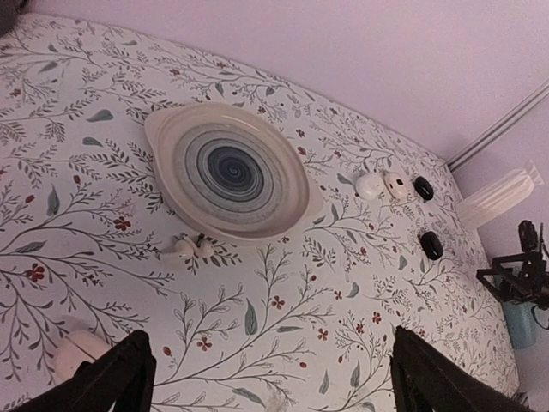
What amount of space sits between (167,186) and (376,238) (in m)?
0.303

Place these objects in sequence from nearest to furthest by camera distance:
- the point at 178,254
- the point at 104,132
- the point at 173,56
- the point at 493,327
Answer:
1. the point at 178,254
2. the point at 104,132
3. the point at 173,56
4. the point at 493,327

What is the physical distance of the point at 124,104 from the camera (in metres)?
0.306

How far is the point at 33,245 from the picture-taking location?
185mm

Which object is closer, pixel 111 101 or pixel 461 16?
pixel 111 101

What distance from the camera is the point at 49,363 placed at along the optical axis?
0.150m

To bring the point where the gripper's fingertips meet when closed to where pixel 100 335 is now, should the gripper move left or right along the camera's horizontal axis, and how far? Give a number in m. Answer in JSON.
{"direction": "left", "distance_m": 0.133}

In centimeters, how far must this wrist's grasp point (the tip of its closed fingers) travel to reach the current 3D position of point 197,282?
17.1

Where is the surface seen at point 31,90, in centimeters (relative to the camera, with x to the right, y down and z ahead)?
(-27.9, -12.9, 24.3)

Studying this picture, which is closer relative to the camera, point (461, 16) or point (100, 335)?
point (100, 335)

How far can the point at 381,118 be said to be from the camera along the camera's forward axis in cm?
64.1

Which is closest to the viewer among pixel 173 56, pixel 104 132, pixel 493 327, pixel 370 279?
pixel 104 132

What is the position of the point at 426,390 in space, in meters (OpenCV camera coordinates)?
(0.050, 0.061, 0.072)

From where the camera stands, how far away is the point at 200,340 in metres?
0.224

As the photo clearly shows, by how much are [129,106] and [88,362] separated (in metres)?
0.275

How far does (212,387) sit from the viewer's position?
20.6 cm

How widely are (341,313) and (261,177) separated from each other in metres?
0.184

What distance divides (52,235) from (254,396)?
222 mm

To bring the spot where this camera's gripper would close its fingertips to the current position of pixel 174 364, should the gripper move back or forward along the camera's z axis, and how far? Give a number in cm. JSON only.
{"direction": "forward", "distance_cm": 10.8}

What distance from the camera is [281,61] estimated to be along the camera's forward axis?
48.8 centimetres

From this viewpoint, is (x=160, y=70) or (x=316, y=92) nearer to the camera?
(x=160, y=70)

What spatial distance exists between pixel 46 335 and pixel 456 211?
81.3 centimetres

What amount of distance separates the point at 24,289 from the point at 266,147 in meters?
0.313

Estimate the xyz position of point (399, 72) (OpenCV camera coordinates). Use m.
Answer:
(0.263, -0.267, 0.526)

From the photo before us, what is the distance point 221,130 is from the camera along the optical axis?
1.142 ft

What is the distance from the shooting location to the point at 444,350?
14.61 inches

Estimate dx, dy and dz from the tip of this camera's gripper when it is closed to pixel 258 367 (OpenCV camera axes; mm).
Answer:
(-12, 97, 141)
